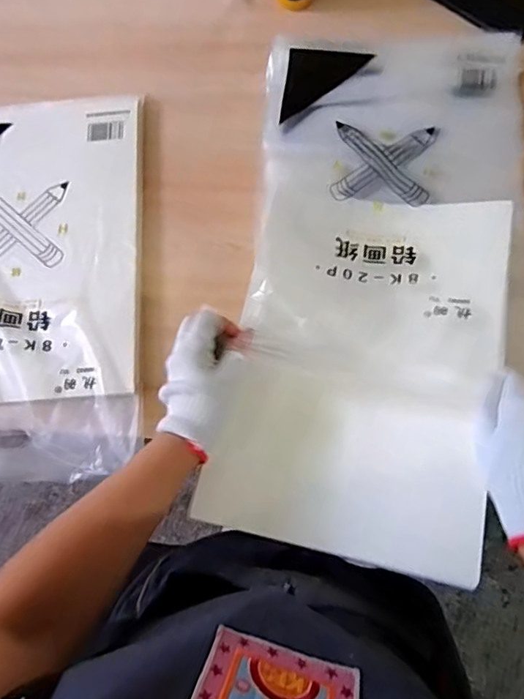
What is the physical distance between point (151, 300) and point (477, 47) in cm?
48.3

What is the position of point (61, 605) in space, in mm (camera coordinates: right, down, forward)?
(-143, 182, 401)

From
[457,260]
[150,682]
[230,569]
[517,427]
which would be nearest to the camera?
[150,682]

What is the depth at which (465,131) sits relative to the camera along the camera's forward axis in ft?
2.00

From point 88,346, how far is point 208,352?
163 millimetres

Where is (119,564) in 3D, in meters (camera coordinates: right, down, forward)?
(-0.110, 0.167, 0.437)

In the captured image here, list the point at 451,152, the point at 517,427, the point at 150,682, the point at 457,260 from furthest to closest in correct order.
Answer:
the point at 451,152 → the point at 457,260 → the point at 517,427 → the point at 150,682

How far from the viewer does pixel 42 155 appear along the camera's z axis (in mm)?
662

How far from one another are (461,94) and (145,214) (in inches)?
15.40

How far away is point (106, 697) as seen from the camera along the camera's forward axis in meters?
0.25

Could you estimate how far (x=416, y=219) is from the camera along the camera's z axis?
1.894 ft

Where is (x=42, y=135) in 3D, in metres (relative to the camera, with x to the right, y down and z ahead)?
(-0.267, -0.262, 0.671)

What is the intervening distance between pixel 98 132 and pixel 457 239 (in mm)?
442

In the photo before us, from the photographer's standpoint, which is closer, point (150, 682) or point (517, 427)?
point (150, 682)

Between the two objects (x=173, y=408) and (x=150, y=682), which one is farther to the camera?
(x=173, y=408)

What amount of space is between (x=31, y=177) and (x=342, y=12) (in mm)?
444

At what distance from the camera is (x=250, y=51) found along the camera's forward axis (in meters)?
0.71

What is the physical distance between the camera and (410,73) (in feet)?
2.07

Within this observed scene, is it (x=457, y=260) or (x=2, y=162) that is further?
(x=2, y=162)

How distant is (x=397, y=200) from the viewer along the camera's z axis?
0.59 meters

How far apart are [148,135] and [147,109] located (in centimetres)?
3.6

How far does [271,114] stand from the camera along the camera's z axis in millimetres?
635

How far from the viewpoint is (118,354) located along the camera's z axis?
0.59 m
